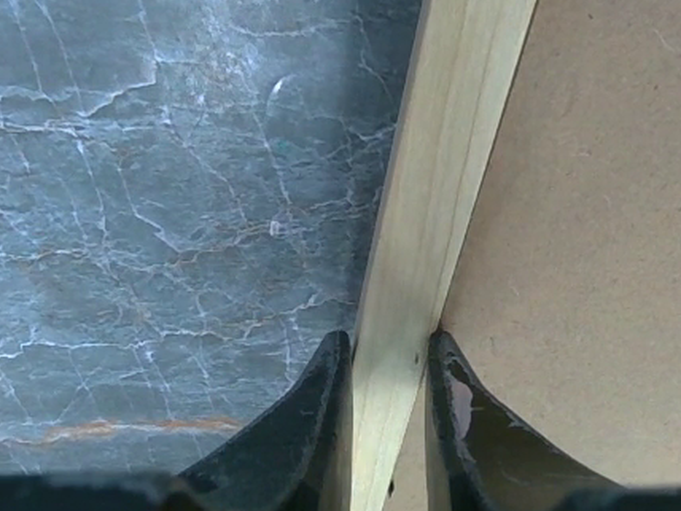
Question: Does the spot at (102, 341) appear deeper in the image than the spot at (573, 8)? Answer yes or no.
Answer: Yes.

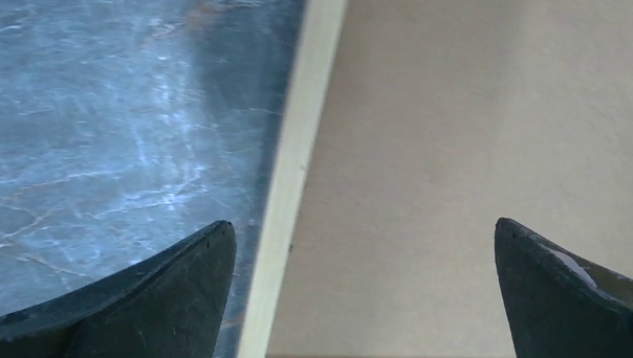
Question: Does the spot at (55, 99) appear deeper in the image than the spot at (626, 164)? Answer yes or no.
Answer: No.

